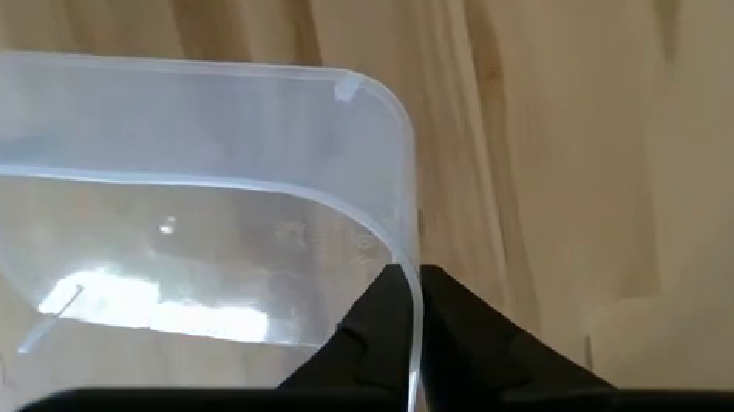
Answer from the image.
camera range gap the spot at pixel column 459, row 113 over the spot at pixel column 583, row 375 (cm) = 24.6
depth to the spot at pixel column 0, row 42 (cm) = 34.5
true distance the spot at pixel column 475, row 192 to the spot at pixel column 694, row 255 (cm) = 13.9
